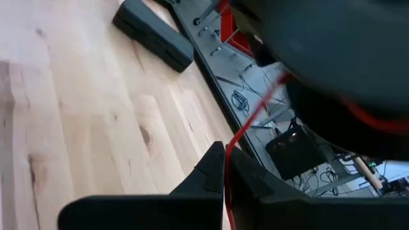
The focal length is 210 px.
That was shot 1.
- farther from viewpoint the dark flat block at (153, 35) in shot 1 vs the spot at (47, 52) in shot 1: dark flat block at (153, 35) in shot 1
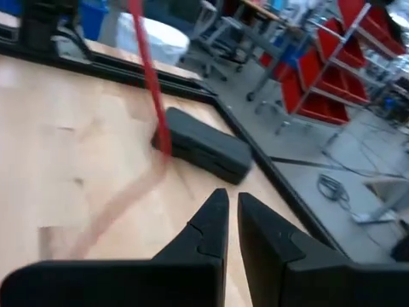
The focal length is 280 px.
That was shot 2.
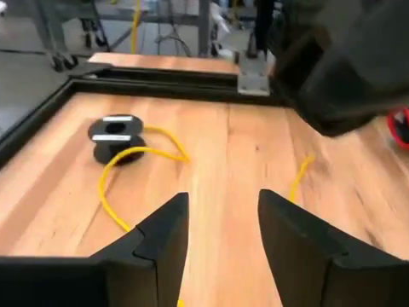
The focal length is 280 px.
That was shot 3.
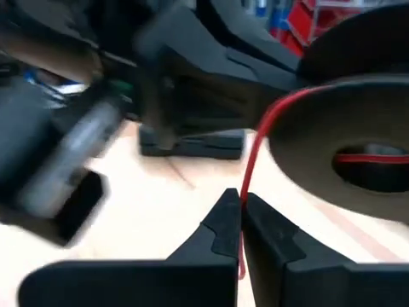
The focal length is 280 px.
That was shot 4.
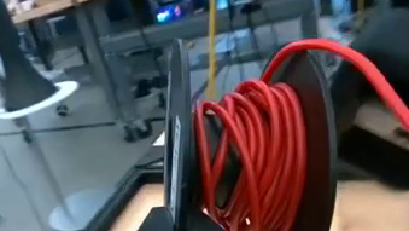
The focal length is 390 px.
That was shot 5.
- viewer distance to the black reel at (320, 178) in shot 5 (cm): 10.8
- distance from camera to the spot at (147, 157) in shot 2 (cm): 39.0
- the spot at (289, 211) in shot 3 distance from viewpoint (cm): 8.3
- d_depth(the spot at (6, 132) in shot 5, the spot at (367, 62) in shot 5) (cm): 335.6
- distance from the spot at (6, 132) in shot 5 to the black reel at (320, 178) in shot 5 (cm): 387.3
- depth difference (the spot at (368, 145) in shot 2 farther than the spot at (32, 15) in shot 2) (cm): 374.5
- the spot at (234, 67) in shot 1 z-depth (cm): 346.2
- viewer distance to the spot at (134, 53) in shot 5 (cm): 257.8
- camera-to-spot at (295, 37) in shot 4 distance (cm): 280.1
